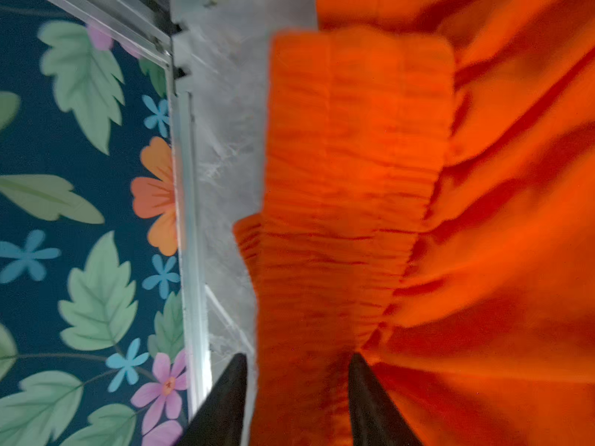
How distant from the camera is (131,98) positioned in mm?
208

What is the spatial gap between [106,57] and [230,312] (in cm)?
20.2

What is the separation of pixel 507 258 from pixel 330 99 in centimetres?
8.4

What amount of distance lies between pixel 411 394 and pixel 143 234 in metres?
0.220

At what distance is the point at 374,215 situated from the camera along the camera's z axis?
0.291 ft

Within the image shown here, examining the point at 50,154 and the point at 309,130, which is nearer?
the point at 309,130

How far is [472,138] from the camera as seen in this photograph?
0.285 ft

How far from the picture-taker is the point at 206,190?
0.538 ft

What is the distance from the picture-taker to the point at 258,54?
5.69 inches

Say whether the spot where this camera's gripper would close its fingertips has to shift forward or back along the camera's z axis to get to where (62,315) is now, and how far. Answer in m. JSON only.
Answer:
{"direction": "forward", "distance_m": 0.070}

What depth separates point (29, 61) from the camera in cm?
15.2

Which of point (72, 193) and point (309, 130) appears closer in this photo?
point (309, 130)

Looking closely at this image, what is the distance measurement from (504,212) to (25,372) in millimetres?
259

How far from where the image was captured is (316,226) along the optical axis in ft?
0.288

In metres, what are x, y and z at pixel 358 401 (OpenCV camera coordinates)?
(0.019, 0.052, 0.077)

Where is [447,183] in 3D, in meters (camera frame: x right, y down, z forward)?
(0.055, -0.014, 0.092)

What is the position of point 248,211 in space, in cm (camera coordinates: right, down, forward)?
(-3.0, -0.6, 15.2)

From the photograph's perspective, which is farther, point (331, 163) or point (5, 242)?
point (5, 242)

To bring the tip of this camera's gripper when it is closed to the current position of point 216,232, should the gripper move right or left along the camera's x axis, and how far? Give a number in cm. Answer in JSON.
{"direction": "left", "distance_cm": 5.2}

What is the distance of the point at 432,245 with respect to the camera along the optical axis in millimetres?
94

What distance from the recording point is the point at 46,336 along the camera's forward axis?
156 mm

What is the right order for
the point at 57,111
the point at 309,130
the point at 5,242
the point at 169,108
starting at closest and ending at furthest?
the point at 309,130
the point at 5,242
the point at 57,111
the point at 169,108

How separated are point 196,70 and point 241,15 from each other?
1.67 inches

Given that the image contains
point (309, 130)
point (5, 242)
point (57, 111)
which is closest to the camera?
point (309, 130)

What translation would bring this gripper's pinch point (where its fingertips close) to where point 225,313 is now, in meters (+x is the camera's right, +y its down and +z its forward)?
(-0.047, 0.004, 0.069)

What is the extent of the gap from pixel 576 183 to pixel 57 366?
279 mm

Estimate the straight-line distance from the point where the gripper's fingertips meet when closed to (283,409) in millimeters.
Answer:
15
